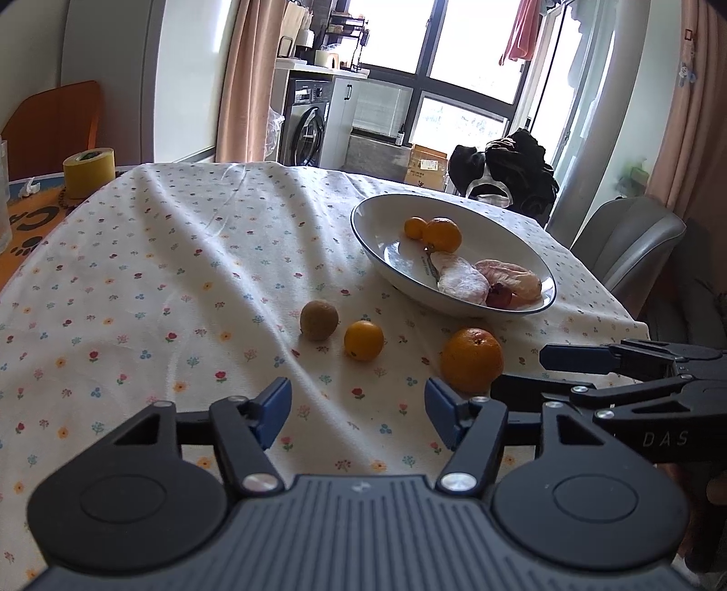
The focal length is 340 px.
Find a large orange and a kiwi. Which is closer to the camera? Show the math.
Large orange: at (440, 232), depth ≈ 31.8 cm
Kiwi: at (319, 317), depth ≈ 21.4 cm
Comparison: 21.4 < 31.8
Closer: kiwi
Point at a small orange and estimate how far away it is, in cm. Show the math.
Position in the image: (364, 337)
Endpoints: (345, 332), (381, 349)
Apparent size = √((381 − 345)² + (349 − 332)²) = 40 px
Actual size ≈ 2.5 cm
Distance = focal length × actual size ÷ apparent size = 340 × 2.5 ÷ 40 = 21.2 cm
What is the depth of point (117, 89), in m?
0.618
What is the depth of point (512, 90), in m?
2.075
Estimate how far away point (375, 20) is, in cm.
206.6
